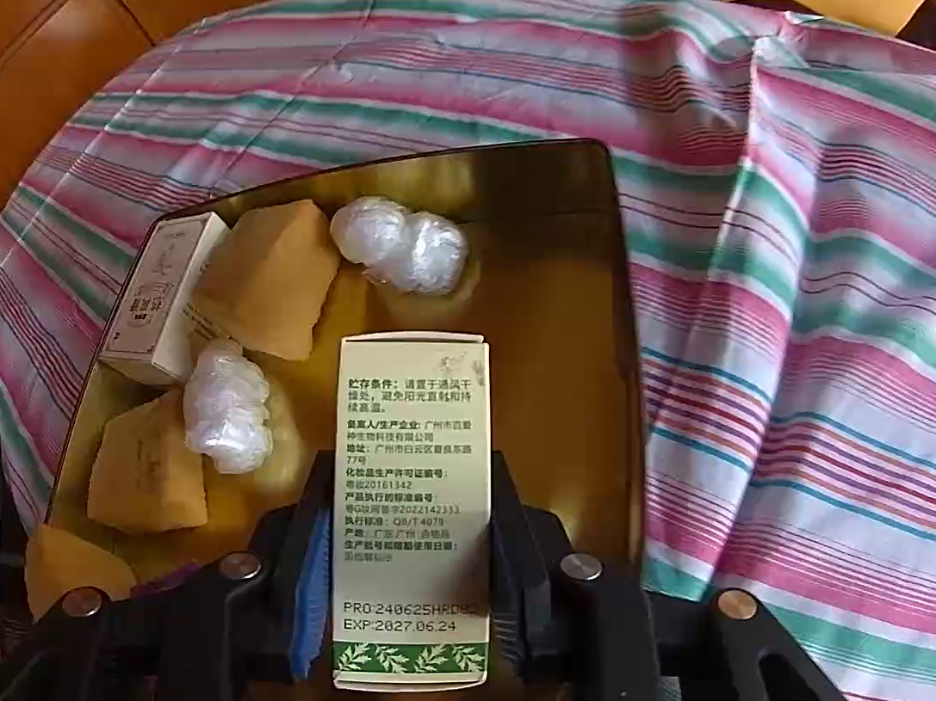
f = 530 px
Prompt: What's the minimum gripper opening that fits around the green box?
Response: about 3.0 cm

Prompt: which one is more distant the gold tray or the green box
Response: the gold tray

Prompt: I'm wondering how far the green box at (410,498) is from the gold tray at (591,326).
Response: about 15.9 cm

